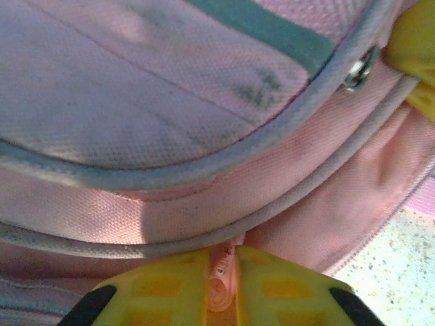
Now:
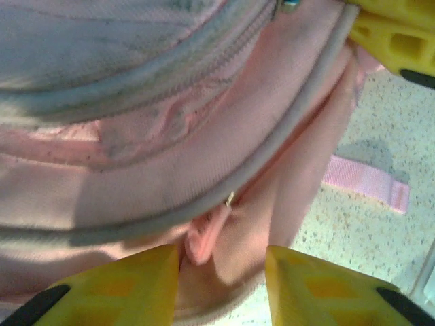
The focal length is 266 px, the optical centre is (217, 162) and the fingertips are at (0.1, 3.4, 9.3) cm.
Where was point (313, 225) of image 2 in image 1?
[384, 251]
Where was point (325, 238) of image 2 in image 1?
[396, 269]
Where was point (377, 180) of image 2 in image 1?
out of view
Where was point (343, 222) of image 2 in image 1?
[421, 253]
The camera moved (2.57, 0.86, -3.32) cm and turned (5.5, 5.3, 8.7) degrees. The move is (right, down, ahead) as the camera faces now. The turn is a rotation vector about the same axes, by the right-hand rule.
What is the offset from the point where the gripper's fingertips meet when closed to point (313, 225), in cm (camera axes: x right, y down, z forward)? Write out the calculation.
In image 1: (384, 251)
Lens distortion: small
Without the rotation = (384, 251) rotated by (-5.5, -5.3, -8.7) degrees = (369, 250)
Shift in x = 369 − 313 = 56 px
Pixels from centre = 369 − 217 = 152 px
Depth = (focal length × move right − pixels from centre × move ahead) ÷ shift = (266 × 2.57 − 152 × (-3.32)) ÷ 56 = (683.62 − (-504.64)) ÷ 56 = 1188.26 ÷ 56 = 21.2 cm
Right of the camera = (x − centre x) × depth ÷ focal length = (313 − 217) × 21.2 ÷ 266 = 7.7 cm
Down from the camera = (y − centre y) × depth ÷ focal length = (225 − 162) × 21.2 ÷ 266 = 5.0 cm
Offset = (right, down, depth) − fingertips = (7.7, 5.0, 21.2) − (0.1, 3.4, 9.3) = (7.6, 1.6, 11.9) cm
Between the fingers? no
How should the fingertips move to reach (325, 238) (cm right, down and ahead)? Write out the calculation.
In image 1: (396, 269)
Lens distortion: small
Without the rotation = (396, 269) rotated by (-5.5, -5.3, -8.7) degrees = (384, 266)
Shift in x = 384 − 325 = 59 px
Pixels from centre = 384 − 217 = 167 px
Depth = (focal length × move right − pixels from centre × move ahead) ÷ shift = (266 × 2.57 − 167 × (-3.32)) ÷ 59 = (683.62 − (-554.44)) ÷ 59 = 1238.06 ÷ 59 = 21.0 cm
Right of the camera ≈ 8.7 cm
Down from the camera ≈ 6.1 cm
Offset = (right, down, depth) − fingertips = (8.7, 6.1, 21.0) − (0.1, 3.4, 9.3) = (8.6, 2.7, 11.7) cm
Between the fingers? no
